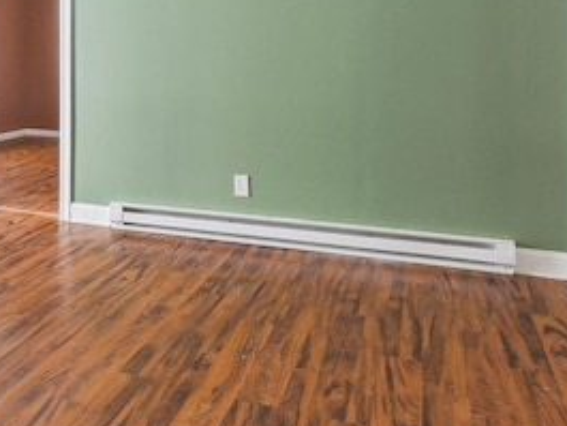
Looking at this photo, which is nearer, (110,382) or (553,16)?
(110,382)

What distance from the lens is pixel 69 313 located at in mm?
3185

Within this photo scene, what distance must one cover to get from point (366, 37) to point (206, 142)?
3.86 ft

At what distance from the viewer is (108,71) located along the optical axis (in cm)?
466

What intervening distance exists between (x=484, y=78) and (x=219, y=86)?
1525 millimetres

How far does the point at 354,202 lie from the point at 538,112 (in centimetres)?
109

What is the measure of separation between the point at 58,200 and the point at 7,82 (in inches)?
174

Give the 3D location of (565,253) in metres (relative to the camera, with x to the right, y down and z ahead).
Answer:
(1.45, 0.19, 4.18)

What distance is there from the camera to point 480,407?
262 centimetres

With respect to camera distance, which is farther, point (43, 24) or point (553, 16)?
point (43, 24)

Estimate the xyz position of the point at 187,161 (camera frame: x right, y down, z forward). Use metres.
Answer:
(-0.63, -0.33, 4.61)

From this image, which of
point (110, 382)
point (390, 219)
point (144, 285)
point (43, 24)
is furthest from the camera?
point (43, 24)

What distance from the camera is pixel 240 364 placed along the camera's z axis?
2808 mm

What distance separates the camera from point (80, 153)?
4.80 meters

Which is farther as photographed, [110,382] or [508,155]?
[508,155]

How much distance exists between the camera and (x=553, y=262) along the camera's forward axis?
4.19m

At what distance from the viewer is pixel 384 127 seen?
4280mm

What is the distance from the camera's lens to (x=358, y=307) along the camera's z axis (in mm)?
3537

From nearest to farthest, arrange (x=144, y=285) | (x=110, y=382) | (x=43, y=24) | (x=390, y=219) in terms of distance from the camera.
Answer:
(x=110, y=382) < (x=144, y=285) < (x=390, y=219) < (x=43, y=24)

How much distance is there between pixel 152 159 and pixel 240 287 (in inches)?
53.5

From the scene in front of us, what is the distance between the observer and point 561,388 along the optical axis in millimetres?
2818

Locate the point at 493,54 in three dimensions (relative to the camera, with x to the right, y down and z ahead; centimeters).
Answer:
(112, -88, 410)

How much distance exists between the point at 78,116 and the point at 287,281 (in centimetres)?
197
